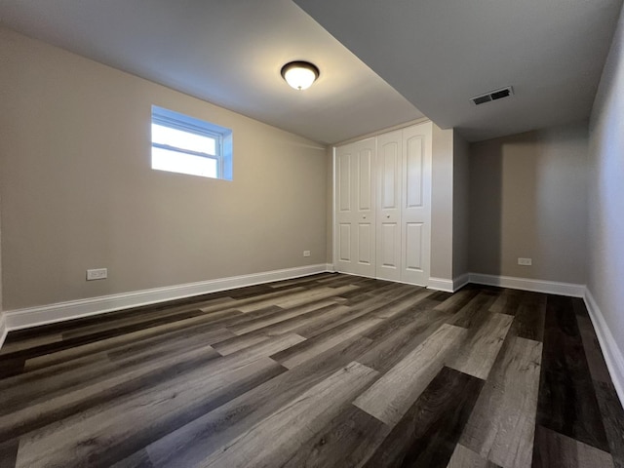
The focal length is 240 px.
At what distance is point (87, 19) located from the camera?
5.89 feet

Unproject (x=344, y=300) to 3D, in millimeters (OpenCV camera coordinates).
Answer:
(366, 749, 2736)

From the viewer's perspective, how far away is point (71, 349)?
5.37ft

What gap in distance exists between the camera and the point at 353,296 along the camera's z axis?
9.49ft

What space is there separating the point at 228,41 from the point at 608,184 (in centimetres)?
301

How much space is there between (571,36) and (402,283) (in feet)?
9.35

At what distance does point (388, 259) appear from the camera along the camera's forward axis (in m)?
3.78

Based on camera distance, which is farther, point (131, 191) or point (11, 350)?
point (131, 191)

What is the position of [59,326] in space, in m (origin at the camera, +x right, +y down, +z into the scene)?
(-2.09, 0.76, 2.03)

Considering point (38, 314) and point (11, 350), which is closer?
point (11, 350)

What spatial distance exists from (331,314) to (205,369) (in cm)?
119

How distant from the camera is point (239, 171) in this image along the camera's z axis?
3.35 metres

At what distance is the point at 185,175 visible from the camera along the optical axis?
2875mm

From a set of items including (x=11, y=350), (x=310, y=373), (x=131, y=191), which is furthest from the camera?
(x=131, y=191)

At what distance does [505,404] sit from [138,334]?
91.7 inches

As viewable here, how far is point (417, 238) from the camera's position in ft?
11.4

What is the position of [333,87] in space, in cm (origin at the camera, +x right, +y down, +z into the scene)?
(23, -157, 261)

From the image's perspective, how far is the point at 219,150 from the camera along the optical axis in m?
3.36

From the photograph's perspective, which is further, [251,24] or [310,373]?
[251,24]

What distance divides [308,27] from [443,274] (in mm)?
3006

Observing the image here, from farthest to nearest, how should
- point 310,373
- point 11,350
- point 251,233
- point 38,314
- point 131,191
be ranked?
point 251,233, point 131,191, point 38,314, point 11,350, point 310,373

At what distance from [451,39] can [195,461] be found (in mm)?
2588

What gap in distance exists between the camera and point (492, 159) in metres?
3.46
